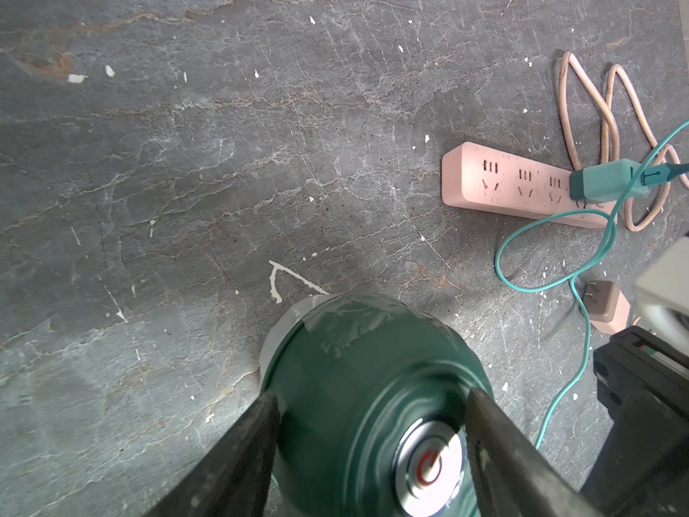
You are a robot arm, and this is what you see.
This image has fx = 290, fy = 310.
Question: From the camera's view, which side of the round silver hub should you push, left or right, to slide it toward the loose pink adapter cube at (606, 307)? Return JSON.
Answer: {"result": "left"}

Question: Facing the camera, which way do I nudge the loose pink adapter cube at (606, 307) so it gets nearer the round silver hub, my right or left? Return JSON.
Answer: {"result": "right"}

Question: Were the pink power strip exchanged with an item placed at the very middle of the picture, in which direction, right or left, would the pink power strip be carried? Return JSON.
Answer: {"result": "left"}

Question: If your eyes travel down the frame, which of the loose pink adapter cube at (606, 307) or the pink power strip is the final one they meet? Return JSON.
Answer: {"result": "the loose pink adapter cube"}

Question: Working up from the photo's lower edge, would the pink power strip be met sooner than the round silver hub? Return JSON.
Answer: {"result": "no"}

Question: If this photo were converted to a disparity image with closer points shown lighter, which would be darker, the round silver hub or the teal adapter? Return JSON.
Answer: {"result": "the teal adapter"}

